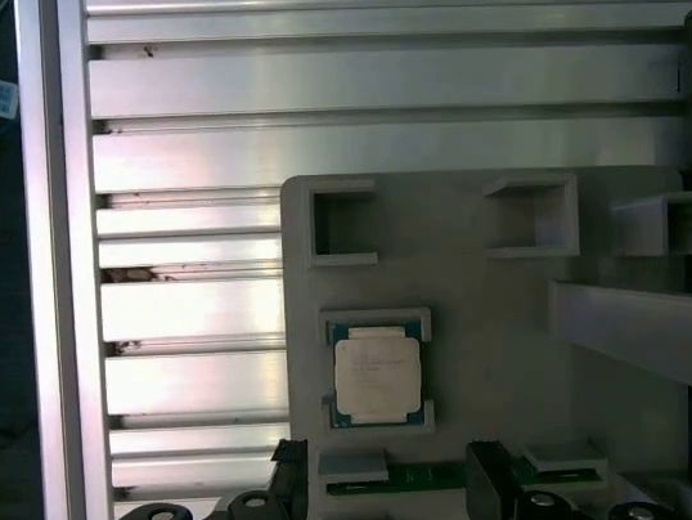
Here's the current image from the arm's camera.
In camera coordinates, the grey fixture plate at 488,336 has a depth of 270 mm.
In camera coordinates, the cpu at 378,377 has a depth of 255 mm.
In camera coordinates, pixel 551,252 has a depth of 231 mm.
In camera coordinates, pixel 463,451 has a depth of 271 mm.
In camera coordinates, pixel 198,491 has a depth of 278 mm.
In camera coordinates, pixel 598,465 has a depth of 248 mm.
